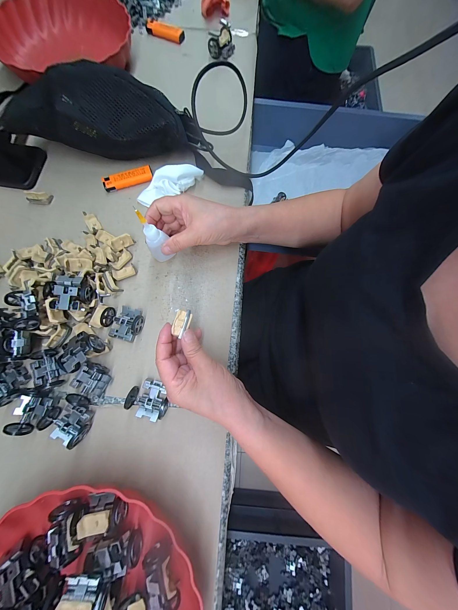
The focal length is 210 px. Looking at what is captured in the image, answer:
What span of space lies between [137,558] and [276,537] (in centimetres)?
71.7

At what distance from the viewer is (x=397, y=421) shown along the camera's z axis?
0.480ft

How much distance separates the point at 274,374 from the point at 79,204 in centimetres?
42.1

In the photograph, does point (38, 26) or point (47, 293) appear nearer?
point (47, 293)

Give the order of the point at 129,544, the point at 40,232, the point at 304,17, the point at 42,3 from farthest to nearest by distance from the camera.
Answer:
the point at 304,17, the point at 42,3, the point at 40,232, the point at 129,544

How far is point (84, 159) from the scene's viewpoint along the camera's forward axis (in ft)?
1.19

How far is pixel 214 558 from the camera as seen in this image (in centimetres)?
23.6

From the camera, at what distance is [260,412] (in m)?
0.23

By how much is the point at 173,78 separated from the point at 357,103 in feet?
5.26

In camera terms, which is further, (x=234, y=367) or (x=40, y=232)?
(x=40, y=232)

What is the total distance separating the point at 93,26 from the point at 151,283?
1.969ft

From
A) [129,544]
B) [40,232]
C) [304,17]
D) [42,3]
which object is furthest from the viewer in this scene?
[304,17]

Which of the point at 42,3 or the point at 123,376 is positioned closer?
the point at 123,376

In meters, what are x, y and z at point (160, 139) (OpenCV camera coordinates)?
(-0.106, -0.255, 0.320)

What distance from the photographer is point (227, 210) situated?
0.886 feet

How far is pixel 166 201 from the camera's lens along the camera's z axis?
0.864 feet

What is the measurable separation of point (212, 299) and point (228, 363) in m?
0.09

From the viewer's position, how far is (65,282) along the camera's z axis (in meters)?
0.27

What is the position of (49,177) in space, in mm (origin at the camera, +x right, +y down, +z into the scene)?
(-304, -215, 351)

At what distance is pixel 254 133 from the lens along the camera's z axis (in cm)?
65.9

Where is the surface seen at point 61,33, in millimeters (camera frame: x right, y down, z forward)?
(-355, -578, 441)

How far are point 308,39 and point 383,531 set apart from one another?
3.361 feet

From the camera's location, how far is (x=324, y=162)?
2.203 ft
